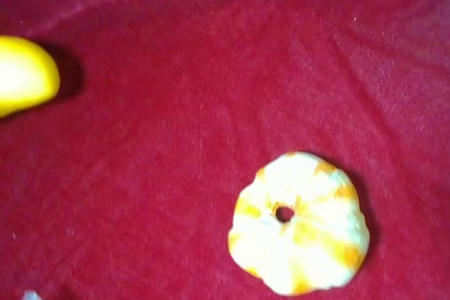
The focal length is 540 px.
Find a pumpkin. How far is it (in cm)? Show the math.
Pixel: (298, 224)
Opposite edges: (247, 187), (359, 268)
Apparent size = sqrt((359 - 247)**2 + (268 - 187)**2) = 138 px
Physical size ~ 11.1 cm
Depth = focal length * physical size / apparent size = 540 * 11.1 / 138 = 43.4 cm
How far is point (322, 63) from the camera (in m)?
0.453
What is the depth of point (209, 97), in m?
0.458
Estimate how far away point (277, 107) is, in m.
0.454
